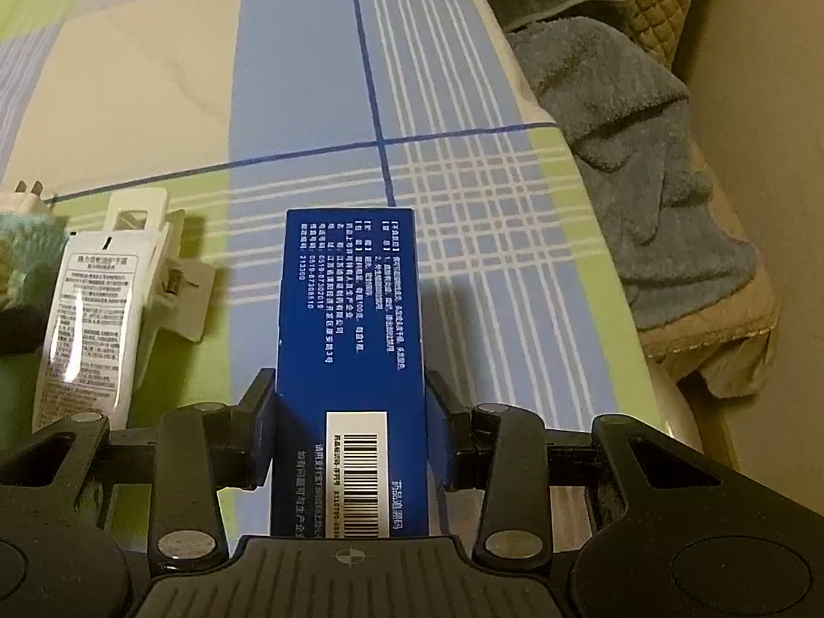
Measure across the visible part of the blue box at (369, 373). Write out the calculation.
Physical size ≈ 3.5 cm
Edges: (276, 373), (425, 373)
Size in pixels = 425 − 276 = 149 px
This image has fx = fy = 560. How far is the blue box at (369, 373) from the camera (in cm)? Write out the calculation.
Distance from the camera = focal length × physical size ÷ size in pixels = 560 × 3.5 ÷ 149 = 13.2 cm
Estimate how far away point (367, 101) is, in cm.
28.9
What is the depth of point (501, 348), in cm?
21.5
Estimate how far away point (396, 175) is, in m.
0.26
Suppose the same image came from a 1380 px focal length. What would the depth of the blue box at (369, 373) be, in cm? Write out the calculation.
Distance from the camera = focal length × physical size ÷ size in pixels = 1380 × 3.5 ÷ 149 = 32.4 cm
